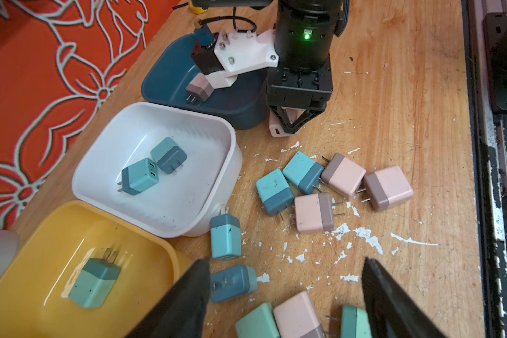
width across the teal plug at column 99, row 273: 0.045 m
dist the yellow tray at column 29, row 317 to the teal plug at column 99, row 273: 0.112 m
